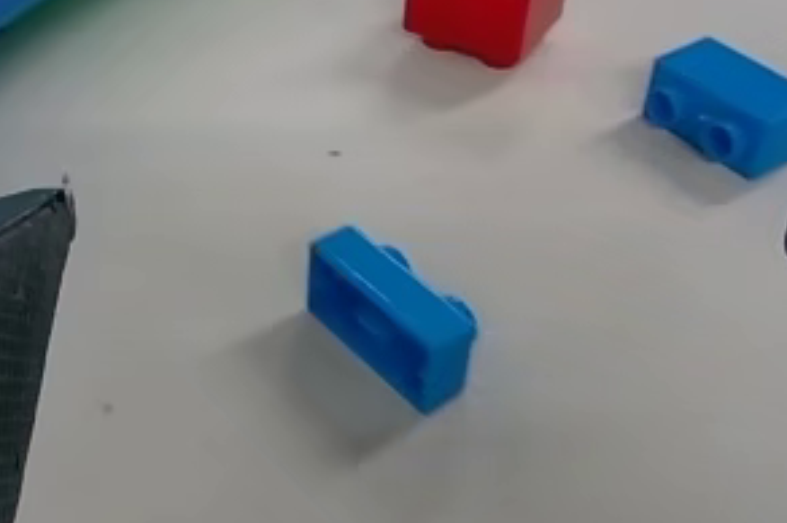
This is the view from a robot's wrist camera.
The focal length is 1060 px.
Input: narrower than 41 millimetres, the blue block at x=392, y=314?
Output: yes
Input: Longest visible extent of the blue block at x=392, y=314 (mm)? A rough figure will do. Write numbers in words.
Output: thirty-five millimetres
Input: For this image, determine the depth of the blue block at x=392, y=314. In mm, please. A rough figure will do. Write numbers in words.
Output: one hundred seventy-one millimetres
